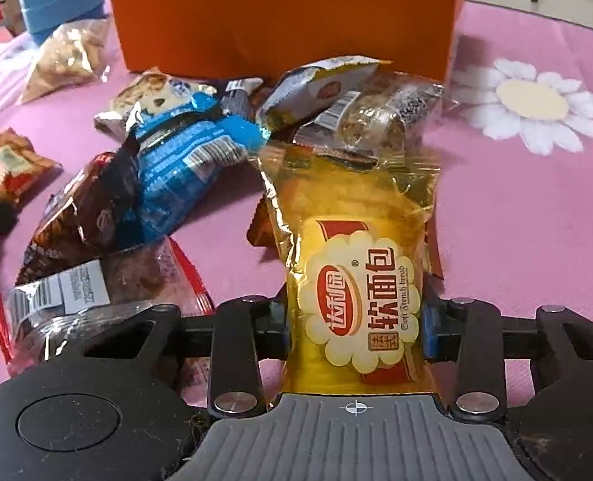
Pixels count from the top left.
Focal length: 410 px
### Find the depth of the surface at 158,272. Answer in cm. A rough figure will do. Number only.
17

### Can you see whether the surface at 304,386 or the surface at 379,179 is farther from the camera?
surface at 379,179

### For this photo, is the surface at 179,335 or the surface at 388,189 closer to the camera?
surface at 179,335

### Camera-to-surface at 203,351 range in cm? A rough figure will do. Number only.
9

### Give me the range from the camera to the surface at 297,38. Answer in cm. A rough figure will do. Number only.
25

